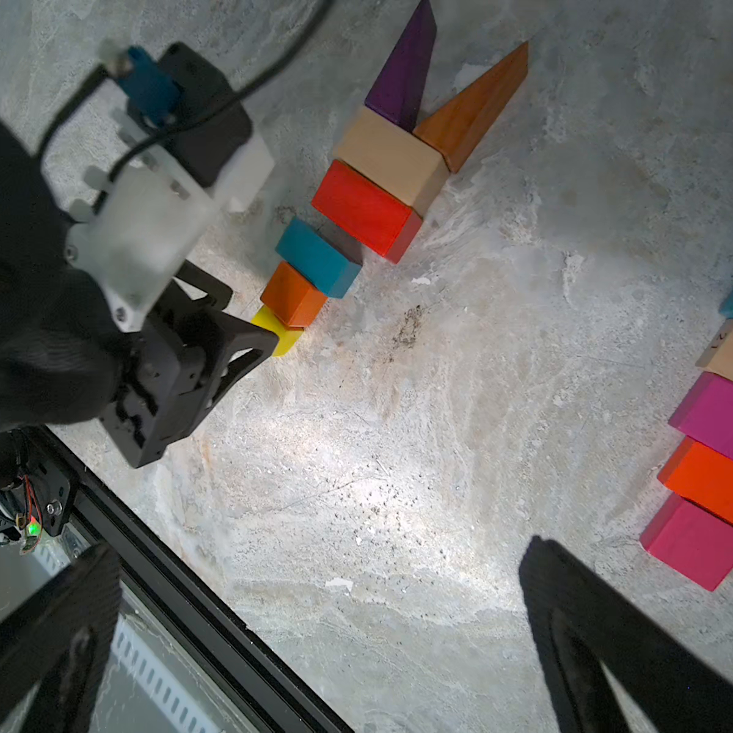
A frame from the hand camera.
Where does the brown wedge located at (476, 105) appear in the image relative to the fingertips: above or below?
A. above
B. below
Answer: A
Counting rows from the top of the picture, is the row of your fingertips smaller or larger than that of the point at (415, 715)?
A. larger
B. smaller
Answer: B
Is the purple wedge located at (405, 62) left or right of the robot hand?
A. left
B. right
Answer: B
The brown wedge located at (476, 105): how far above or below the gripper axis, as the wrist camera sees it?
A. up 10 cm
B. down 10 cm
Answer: A
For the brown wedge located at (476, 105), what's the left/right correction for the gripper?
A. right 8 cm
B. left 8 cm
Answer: A
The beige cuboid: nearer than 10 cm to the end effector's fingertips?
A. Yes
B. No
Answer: B
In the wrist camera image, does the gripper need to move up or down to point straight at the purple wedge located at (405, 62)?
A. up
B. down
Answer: A
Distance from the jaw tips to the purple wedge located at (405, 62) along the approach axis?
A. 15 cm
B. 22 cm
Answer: B
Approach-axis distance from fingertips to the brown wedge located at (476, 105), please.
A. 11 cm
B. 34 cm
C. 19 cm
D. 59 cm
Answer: C
